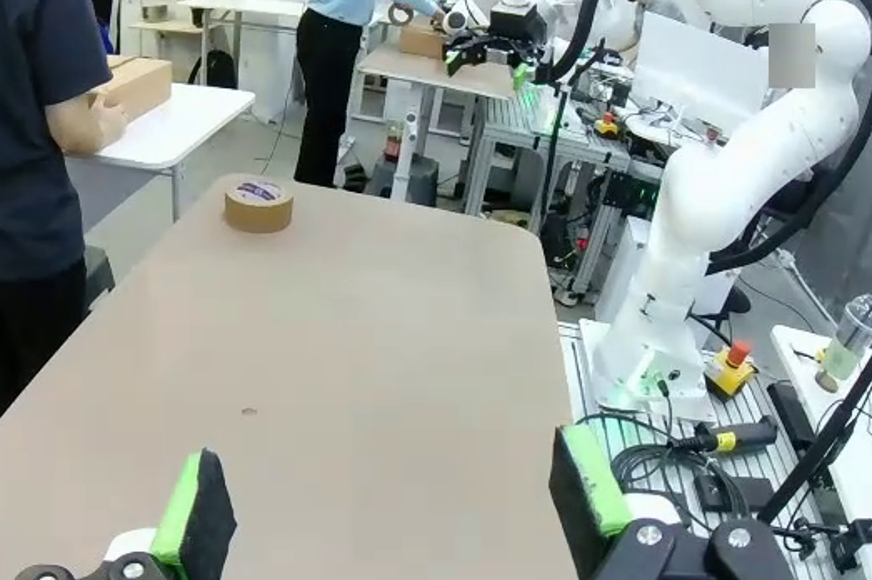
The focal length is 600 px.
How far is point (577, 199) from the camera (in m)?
2.641
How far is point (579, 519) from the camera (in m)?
0.124
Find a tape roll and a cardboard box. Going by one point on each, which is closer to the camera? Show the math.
Tape roll: pixel (257, 204), depth: about 89.6 cm
Cardboard box: pixel (139, 87), depth: about 130.9 cm
Depths: 89.6 < 130.9
Closer to the camera: tape roll
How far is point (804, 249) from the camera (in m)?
3.031
